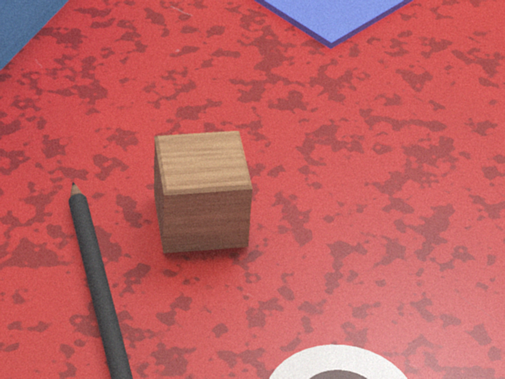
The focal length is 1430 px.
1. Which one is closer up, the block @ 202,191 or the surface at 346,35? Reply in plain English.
In this photo, of the block @ 202,191 and the surface at 346,35, the one closer to the camera is the block @ 202,191.
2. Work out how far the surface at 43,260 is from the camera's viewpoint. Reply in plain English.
The distance between the lens and the surface at 43,260 is 58.2cm.
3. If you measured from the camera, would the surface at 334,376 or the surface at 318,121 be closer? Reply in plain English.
When the surface at 334,376 and the surface at 318,121 are compared by distance to the camera, the closer is the surface at 334,376.
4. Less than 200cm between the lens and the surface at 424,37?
Yes
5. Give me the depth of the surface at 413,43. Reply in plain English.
The surface at 413,43 lies at roughly 70.2cm from the camera.
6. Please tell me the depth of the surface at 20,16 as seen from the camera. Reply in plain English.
The distance from the camera to the surface at 20,16 comes out to 67.1cm.
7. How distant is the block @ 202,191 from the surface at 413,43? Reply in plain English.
The direct distance between the surface at 413,43 and the block @ 202,191 works out to 18.3cm.
